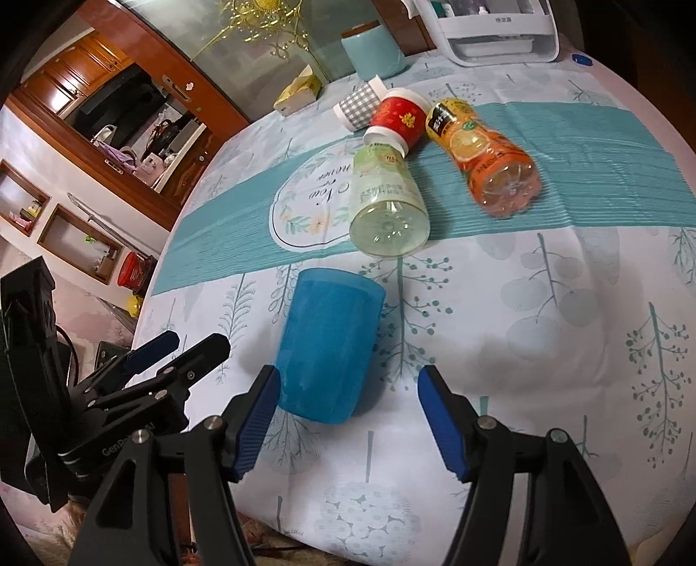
When the blue cup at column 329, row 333 is spotted after the orange juice bottle at column 503, row 175 during a straight side-to-side glance across the photo, toward which side, right or left, is the glance moving?
left
Rejecting the object shown lower in the frame, which of the blue cup or the orange juice bottle at column 503, row 175 would be chosen?
the orange juice bottle
Which way would a fan aimed from the blue cup at the orange juice bottle at column 503, row 175 push the air, left or right as seen by the camera?
right
